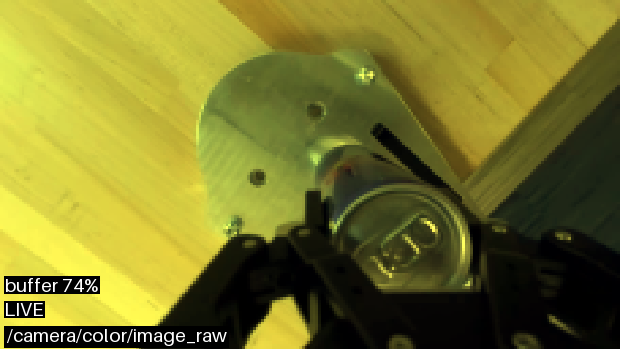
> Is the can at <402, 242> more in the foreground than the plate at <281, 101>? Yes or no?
yes
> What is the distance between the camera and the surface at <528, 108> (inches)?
12.0 in
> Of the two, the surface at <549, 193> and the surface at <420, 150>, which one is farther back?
the surface at <549, 193>
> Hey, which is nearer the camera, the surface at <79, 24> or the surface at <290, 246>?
the surface at <290, 246>
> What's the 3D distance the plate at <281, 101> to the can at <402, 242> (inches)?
7.1 in
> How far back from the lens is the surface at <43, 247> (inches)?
12.3 in
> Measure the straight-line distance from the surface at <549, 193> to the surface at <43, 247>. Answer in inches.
48.4 in
